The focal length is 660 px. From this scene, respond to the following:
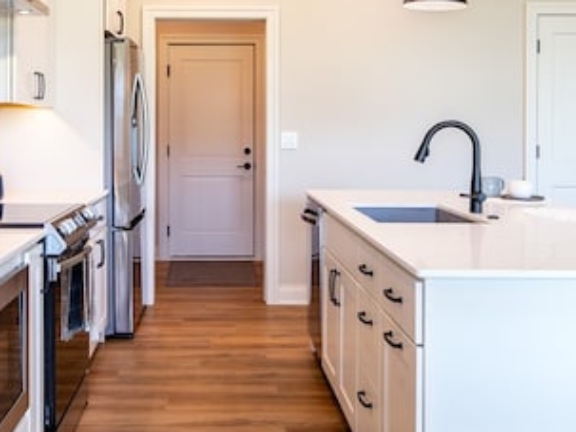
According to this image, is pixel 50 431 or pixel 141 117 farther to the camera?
pixel 141 117

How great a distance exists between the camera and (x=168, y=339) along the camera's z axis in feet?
12.6

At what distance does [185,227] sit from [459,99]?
9.43 feet

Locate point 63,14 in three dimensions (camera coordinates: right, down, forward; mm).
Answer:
(-1241, -1113, 3429)

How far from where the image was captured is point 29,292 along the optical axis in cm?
206

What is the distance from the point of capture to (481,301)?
1.77 m

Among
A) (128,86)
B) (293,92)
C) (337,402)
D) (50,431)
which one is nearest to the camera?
(50,431)

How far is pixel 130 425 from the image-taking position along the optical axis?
276cm

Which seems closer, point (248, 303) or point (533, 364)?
point (533, 364)

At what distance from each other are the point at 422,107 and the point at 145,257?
7.14ft

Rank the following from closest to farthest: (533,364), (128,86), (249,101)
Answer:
(533,364) → (128,86) → (249,101)

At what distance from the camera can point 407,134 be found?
185 inches

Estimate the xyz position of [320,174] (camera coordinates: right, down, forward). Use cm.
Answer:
(21, -30, 468)

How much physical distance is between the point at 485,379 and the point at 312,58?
3173mm

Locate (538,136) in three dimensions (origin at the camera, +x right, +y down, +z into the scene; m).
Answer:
(1.72, -0.57, 4.79)

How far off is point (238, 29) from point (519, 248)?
15.2 ft

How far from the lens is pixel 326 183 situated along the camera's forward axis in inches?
184

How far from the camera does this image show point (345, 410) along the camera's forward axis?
2.74m

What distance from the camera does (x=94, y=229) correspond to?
2948 millimetres

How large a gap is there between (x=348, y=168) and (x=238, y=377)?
1.90 metres

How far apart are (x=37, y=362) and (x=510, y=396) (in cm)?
143

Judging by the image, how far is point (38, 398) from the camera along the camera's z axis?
2218 mm

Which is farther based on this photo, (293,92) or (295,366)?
(293,92)
